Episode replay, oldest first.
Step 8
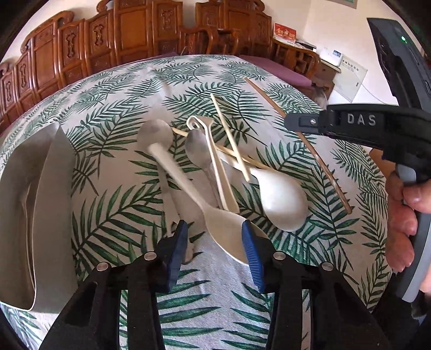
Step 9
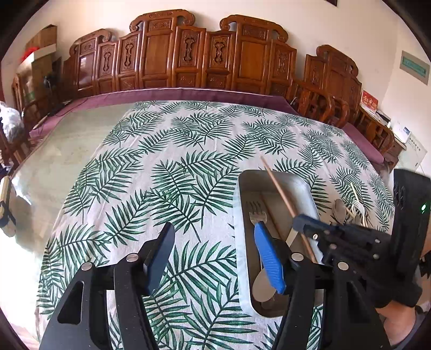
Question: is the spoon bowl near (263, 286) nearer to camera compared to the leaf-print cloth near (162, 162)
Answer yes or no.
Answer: yes

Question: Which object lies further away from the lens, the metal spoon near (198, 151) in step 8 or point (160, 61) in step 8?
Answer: point (160, 61) in step 8

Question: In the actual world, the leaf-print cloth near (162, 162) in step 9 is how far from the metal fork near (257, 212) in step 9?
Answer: roughly 8.3 in

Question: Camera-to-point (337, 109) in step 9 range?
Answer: roughly 27.5 in

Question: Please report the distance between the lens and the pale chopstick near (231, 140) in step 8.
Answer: roughly 7.1 in

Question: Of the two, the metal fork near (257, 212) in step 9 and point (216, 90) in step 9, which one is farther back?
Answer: point (216, 90) in step 9

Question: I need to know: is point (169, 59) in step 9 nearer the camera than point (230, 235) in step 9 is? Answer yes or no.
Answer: no

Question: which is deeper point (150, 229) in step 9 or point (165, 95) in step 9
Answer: point (165, 95) in step 9

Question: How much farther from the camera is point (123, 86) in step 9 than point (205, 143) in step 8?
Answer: 32.9 in

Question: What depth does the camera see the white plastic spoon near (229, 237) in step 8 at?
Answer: roughly 4.9 in

